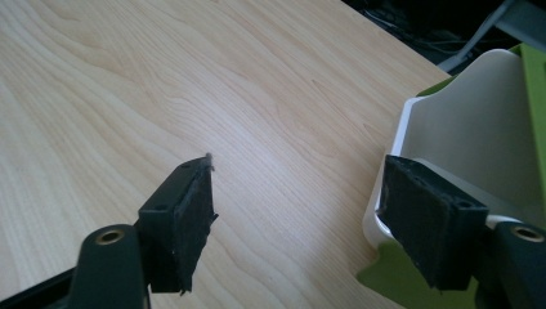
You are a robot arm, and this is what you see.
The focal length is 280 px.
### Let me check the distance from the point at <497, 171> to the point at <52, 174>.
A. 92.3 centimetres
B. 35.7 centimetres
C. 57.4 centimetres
B. 35.7 centimetres

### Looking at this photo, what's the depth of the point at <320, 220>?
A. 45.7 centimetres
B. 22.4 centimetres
B. 22.4 centimetres

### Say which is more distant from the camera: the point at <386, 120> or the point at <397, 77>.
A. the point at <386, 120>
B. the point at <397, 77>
B. the point at <397, 77>

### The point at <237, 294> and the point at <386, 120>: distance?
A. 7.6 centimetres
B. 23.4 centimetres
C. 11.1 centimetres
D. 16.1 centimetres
B. 23.4 centimetres

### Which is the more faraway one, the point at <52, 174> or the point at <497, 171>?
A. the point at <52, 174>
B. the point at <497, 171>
B. the point at <497, 171>

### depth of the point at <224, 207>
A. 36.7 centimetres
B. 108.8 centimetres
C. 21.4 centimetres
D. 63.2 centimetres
C. 21.4 centimetres

